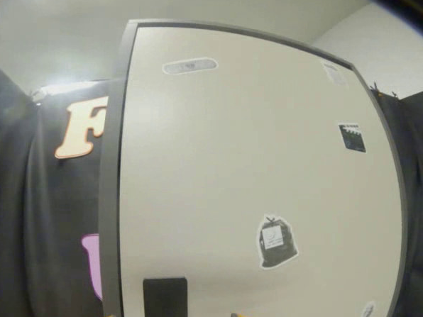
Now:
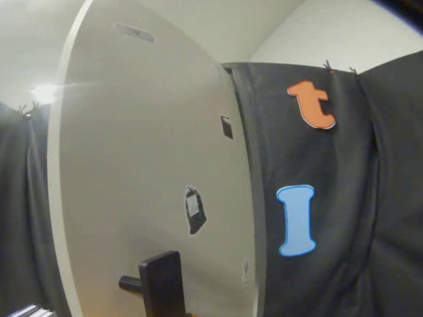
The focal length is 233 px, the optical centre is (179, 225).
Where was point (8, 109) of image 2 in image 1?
[16, 90]
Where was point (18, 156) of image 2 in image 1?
[19, 148]
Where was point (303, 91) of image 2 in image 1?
hidden
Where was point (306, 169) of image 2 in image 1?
hidden
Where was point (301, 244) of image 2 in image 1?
hidden
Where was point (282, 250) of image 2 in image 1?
hidden
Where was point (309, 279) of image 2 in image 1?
hidden
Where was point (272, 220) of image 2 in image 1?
hidden
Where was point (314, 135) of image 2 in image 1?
hidden
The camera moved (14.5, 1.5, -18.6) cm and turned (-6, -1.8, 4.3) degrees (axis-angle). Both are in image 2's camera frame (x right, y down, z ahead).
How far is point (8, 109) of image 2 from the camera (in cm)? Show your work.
Same point in image 1: (16, 90)
Lens distortion: too large to triangulate
Depth by eye ≈ 71.4 cm
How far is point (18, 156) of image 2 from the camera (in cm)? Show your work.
Same point in image 1: (19, 148)
Lens distortion: too large to triangulate
Depth by eye ≈ 82.3 cm
